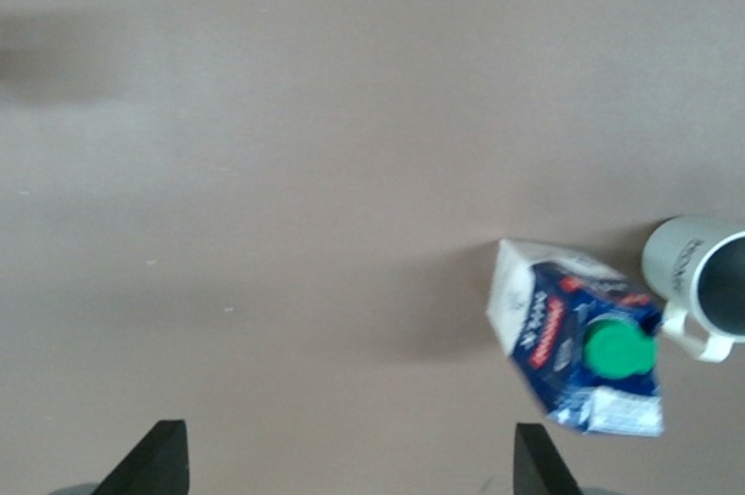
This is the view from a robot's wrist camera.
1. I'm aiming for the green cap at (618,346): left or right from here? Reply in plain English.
To reach the green cap at (618,346), the hand has to go right.
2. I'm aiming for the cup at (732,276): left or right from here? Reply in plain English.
To reach the cup at (732,276), the hand has to go right.
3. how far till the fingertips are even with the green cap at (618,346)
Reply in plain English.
For the fingertips to be even with the green cap at (618,346), the arm must advance 139 millimeters.
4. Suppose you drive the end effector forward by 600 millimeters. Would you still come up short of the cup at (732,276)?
No.
